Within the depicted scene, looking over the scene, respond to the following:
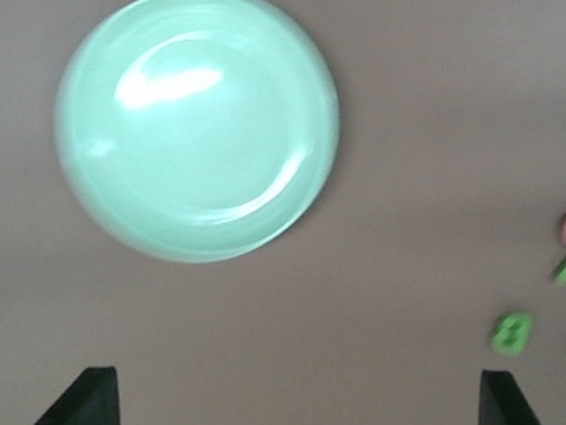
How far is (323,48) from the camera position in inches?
18.06

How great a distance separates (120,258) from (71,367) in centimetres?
10.3

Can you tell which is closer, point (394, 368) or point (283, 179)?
point (283, 179)

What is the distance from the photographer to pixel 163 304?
1.677 ft

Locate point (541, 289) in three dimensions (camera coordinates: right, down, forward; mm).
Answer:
(210, 63, 485)

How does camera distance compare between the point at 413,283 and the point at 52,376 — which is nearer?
the point at 413,283

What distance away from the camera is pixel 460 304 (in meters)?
0.493

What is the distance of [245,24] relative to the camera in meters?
0.448

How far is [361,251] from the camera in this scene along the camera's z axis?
1.607 ft

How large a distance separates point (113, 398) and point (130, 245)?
0.330 meters

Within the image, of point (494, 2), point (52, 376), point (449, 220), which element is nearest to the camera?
point (494, 2)

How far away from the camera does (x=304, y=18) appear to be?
0.455 m

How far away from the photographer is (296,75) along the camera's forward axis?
0.453 metres

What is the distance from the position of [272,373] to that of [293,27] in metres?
0.278

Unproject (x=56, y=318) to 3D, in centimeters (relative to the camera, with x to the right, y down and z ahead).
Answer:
(-18.3, 8.5, 52.0)

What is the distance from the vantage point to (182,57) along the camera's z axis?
464 millimetres

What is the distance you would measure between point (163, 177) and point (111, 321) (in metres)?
0.129

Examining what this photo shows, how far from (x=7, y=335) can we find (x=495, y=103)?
1.427 ft

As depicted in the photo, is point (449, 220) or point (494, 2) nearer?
point (494, 2)

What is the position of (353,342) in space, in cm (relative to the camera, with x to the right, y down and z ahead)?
(5.8, 10.5, 50.6)

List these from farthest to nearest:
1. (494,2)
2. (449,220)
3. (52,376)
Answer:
(52,376), (449,220), (494,2)

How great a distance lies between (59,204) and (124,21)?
0.155 metres

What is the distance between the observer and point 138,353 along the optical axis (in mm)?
522
